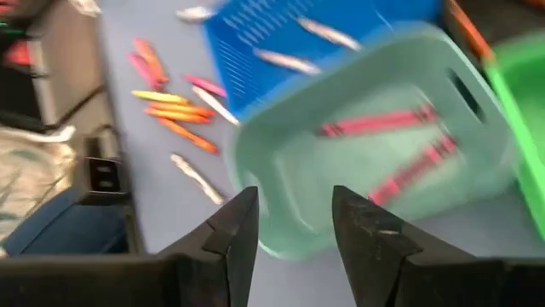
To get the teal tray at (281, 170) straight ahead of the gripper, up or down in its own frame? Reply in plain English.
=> To aim directly at the teal tray at (281, 170), the end effector must shift, in its own frame, down.
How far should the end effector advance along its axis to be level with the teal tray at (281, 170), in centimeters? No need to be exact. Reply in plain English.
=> The fingertips would draw level with the teal tray at (281, 170) after a forward move of 12 centimeters.
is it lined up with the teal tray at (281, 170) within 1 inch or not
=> No.
